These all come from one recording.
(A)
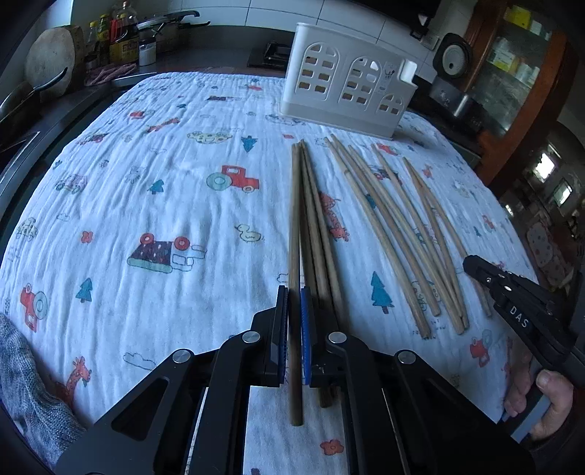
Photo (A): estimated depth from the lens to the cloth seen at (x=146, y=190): 16.1 cm
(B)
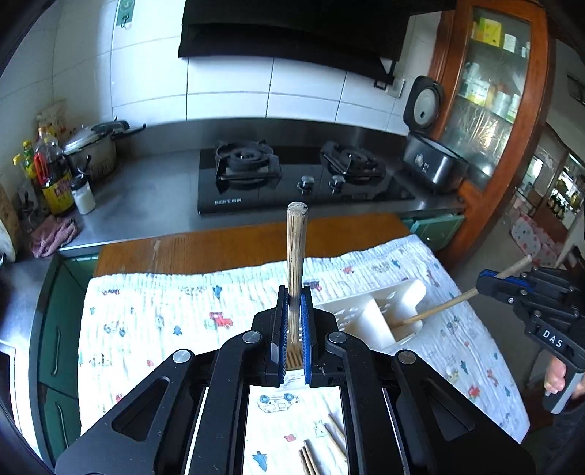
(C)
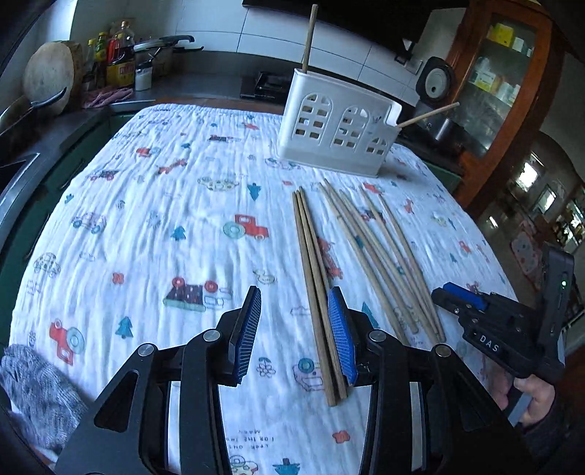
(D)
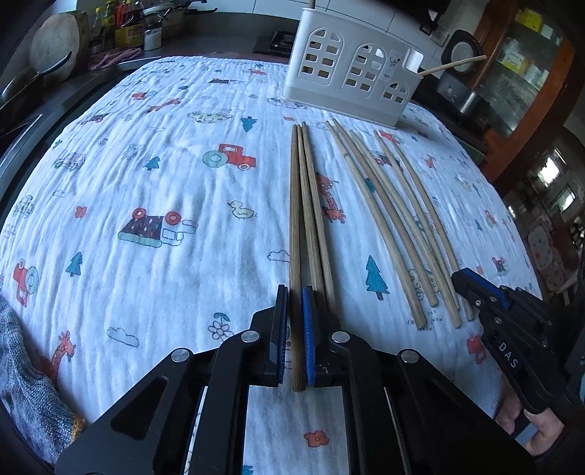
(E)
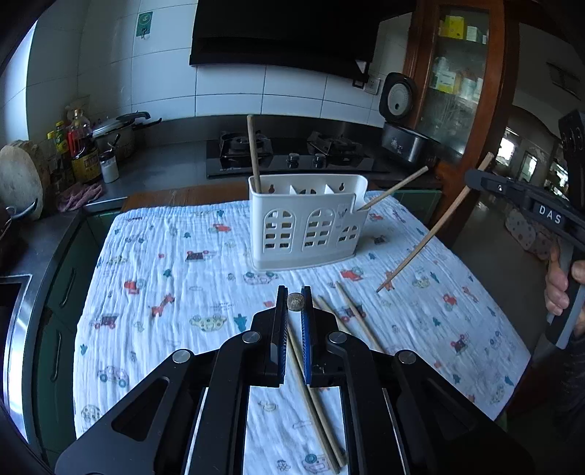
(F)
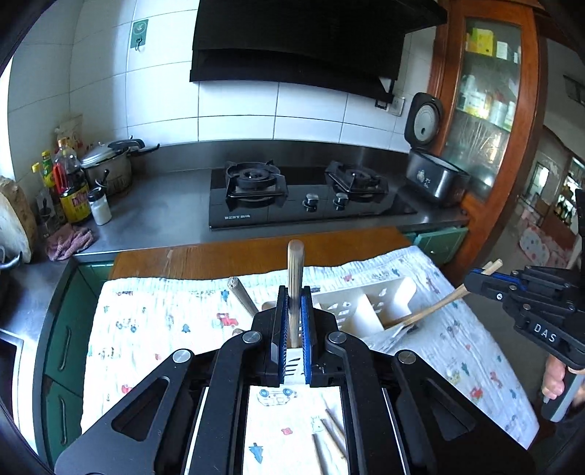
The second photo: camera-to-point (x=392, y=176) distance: 88.8 cm
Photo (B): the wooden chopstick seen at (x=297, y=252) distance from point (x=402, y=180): 93.9 cm
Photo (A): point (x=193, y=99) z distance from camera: 28.7 cm
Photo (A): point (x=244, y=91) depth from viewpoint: 33.3 cm
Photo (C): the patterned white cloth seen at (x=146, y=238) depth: 18.6 cm
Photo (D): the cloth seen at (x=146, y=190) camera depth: 14.3 cm
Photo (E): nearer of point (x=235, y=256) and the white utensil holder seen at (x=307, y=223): the white utensil holder seen at (x=307, y=223)
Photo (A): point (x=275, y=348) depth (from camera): 7.6 cm
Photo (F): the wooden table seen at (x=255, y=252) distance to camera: 50.4 cm
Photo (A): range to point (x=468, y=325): 14.9 cm
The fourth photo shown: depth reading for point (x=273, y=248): 14.5 cm
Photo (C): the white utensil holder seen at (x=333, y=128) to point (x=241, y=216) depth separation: 7.1 cm
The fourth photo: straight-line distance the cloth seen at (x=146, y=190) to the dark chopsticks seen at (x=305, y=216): 12.5 cm
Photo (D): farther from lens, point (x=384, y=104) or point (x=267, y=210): point (x=384, y=104)
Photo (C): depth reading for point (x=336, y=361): 15.7 cm
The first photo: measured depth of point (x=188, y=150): 20.2 cm
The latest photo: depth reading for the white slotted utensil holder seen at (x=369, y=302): 26.0 cm
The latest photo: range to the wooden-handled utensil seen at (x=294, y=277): 11.2 cm
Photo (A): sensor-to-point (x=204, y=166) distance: 19.2 cm
